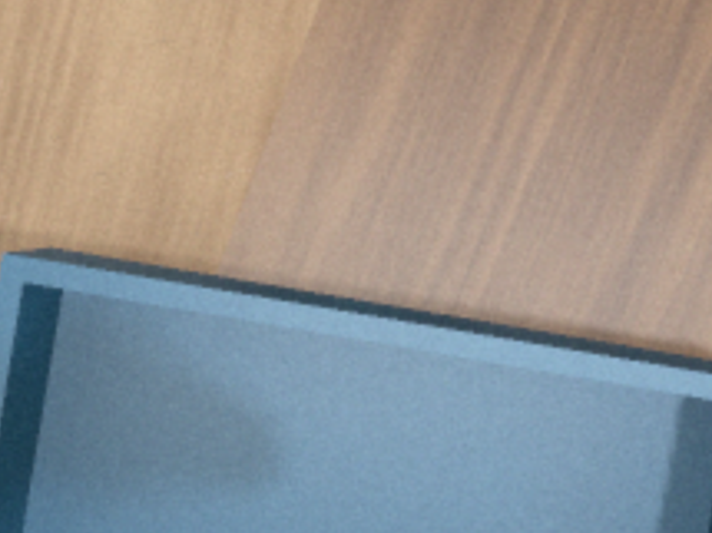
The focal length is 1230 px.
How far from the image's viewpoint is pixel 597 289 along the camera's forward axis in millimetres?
288

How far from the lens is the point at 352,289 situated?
0.941 ft

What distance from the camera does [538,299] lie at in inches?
11.34

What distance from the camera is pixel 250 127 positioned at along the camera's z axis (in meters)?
0.285

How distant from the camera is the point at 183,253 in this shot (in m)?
0.286

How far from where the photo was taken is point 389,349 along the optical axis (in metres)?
0.285
